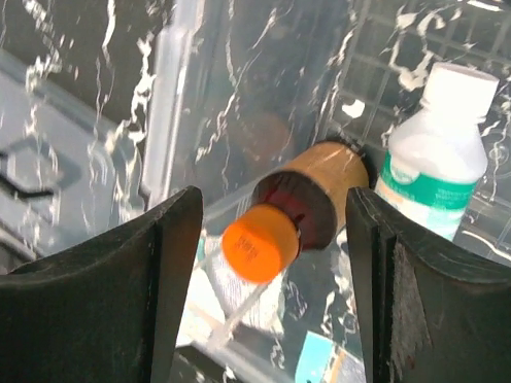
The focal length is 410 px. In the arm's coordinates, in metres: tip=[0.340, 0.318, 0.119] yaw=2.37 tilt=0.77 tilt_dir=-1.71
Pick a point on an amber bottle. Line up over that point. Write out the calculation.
Amber bottle: at (311, 195)
Going straight down, the gripper lands at: (363, 135)
Offset right in the image ~ 0.001 m
Offset up in the image ~ -0.011 m
Image right, in the arm's axes = (cos(yaw), sin(yaw)) = (cos(2.37), sin(2.37)) = (-0.717, 0.697)
Image up, in the arm's axes = (-sin(yaw), cos(yaw)) = (-0.697, -0.717)
Move = offset right * image right + offset up * image up = 0.001 * (-0.717, 0.697) + (-0.011) * (-0.697, -0.717) = (0.007, 0.009) m
Target = tip + move = (0.340, 0.318) + (0.007, 0.009) = (0.347, 0.327) m
Length of the move = sqrt(0.007**2 + 0.009**2) = 0.011 m
Lined up already (within 0.02 m)? 0.011 < 0.02, so yes
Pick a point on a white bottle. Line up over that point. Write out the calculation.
White bottle: at (433, 161)
Going straight down, the gripper lands at: (363, 135)
Offset right in the image ~ 0.047 m
Offset up in the image ~ 0.005 m (measured in the arm's xy plane; from this camera angle, the point appears below the landing spot)
Image right, in the arm's axes = (cos(yaw), sin(yaw)) = (cos(2.37), sin(2.37)) = (-0.717, 0.697)
Image up, in the arm's axes = (-sin(yaw), cos(yaw)) = (-0.697, -0.717)
Move = offset right * image right + offset up * image up = 0.047 * (-0.717, 0.697) + 0.005 * (-0.697, -0.717) = (-0.037, 0.029) m
Target = tip + move = (0.340, 0.318) + (-0.037, 0.029) = (0.303, 0.347) m
Length of the move = sqrt((-0.037)**2 + 0.029**2) = 0.047 m
Lined up already (within 0.02 m)? 0.047 >= 0.02, so no
